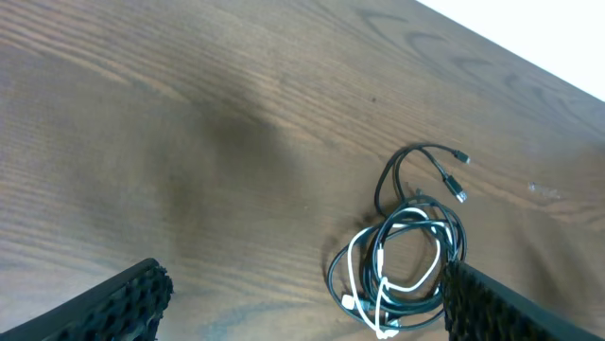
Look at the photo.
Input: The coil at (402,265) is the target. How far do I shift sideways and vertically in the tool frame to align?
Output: Right 11.8 centimetres, then down 19.4 centimetres
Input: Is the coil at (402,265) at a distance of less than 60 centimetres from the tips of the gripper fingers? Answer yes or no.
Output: Yes
